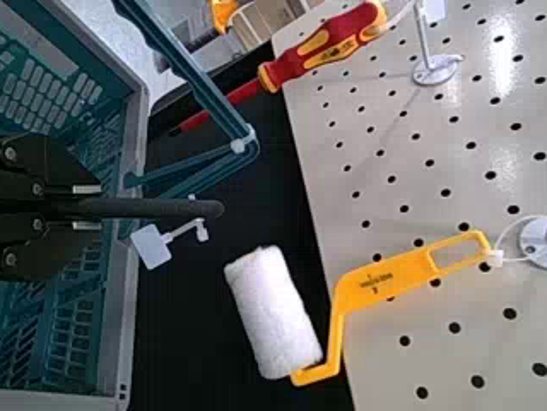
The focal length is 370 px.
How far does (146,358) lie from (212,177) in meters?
0.19

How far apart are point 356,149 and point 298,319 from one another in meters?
0.16

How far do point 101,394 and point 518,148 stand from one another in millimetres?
301

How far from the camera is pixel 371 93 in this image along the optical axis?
1.131 feet

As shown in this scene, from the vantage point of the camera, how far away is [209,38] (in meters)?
0.42

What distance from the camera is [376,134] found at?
1.040 ft

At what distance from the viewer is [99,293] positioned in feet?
0.82

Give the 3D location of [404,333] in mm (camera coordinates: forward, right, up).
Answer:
(228, 79, -78)

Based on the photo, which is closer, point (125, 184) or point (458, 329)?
point (458, 329)

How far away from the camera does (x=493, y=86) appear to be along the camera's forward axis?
0.934 feet

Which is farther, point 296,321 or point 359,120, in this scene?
point 359,120

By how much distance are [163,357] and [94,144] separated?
0.21 m

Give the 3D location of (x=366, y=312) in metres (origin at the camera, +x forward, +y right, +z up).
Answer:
(0.245, 0.061, -0.070)

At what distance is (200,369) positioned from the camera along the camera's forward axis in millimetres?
298

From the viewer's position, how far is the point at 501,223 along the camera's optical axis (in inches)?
9.17

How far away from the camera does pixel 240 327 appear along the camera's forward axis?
0.30 m

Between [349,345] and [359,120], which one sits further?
[359,120]
